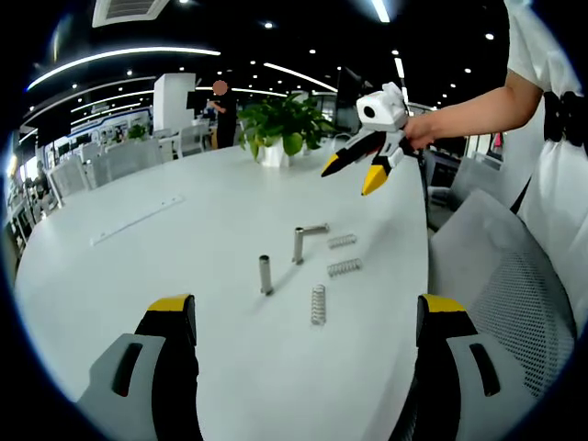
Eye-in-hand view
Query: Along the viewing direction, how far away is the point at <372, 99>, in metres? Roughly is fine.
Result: 0.26 m
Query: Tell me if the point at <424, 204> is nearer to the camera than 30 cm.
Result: no
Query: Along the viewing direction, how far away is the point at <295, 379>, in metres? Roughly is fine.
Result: 0.13 m
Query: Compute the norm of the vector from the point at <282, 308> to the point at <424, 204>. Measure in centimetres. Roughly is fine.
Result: 54 cm
